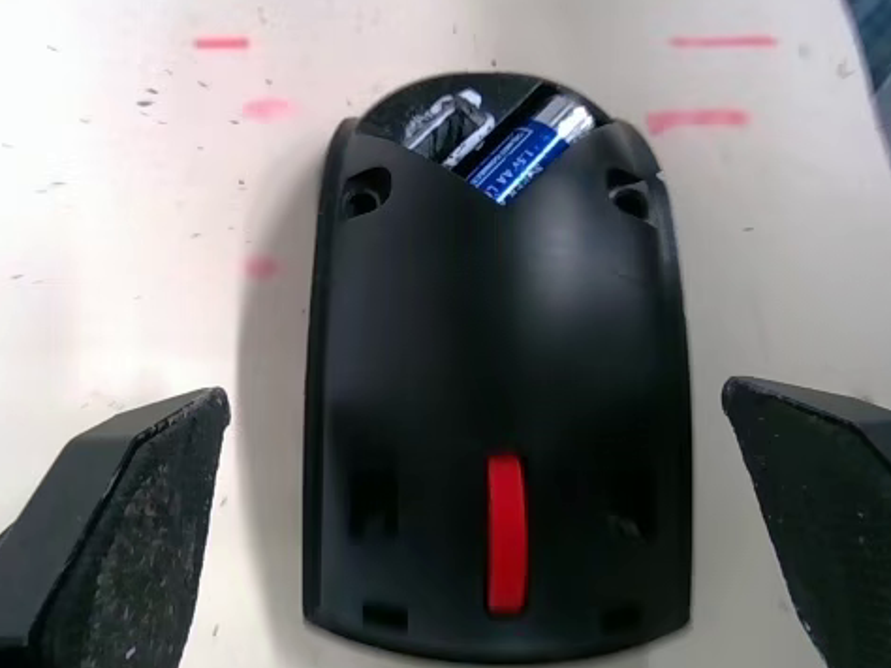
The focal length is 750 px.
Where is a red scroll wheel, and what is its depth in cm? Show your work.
Location: (504, 533)
Edges: (507, 454), (507, 614)
Span in the image = 614 - 454 = 160 px
True span ≈ 2.1 cm
Depth = focal length · true span / span in the image = 750 · 2.1 / 160 = 9.8 cm
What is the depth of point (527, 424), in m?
0.10
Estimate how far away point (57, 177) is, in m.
0.14
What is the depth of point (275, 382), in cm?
12.8
